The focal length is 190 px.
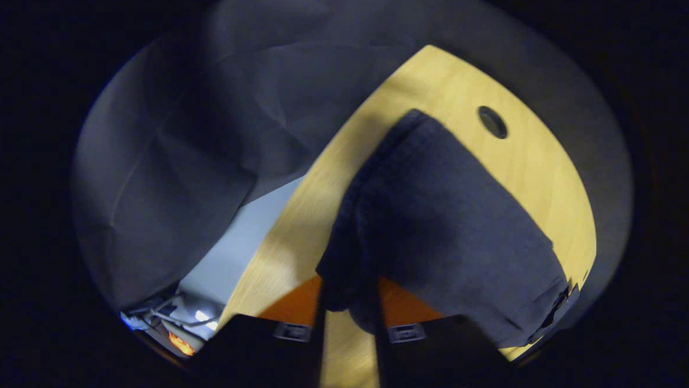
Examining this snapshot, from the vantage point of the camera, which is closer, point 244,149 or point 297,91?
point 297,91

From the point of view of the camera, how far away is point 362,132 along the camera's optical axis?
164 millimetres

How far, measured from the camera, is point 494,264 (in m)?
0.133

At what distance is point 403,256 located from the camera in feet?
0.464

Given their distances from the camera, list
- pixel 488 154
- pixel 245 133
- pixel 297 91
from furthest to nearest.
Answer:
pixel 245 133 > pixel 297 91 > pixel 488 154

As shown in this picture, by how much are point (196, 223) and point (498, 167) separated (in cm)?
74.3

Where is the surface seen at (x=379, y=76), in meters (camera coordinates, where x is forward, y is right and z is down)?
(0.342, 0.077, -0.303)

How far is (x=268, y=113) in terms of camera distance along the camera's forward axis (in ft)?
1.407

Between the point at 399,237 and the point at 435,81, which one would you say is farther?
the point at 435,81

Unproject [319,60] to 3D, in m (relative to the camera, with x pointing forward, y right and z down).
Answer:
(0.298, -0.057, -0.323)

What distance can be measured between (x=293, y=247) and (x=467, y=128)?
0.748 ft

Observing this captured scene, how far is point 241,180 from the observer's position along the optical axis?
0.602 metres

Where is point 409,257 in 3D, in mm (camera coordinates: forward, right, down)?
(141, 54, 59)

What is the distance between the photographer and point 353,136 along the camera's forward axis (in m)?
0.163

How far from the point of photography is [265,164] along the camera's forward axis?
62.5 centimetres

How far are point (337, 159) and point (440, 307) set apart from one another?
0.184 metres

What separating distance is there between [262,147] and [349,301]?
569mm

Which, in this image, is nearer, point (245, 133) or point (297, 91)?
point (297, 91)

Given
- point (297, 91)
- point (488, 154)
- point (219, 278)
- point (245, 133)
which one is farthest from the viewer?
point (219, 278)

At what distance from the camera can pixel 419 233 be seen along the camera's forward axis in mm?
145

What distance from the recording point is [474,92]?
18.5 cm

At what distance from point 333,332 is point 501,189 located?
0.237 metres

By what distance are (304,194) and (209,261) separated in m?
0.954
